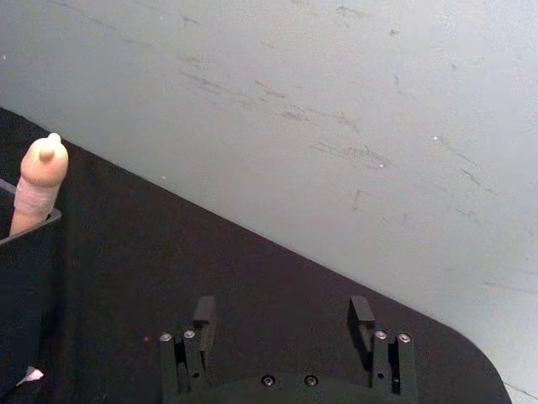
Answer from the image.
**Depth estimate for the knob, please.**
Maybe 143 mm.

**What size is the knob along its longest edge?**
Probably 45 mm.

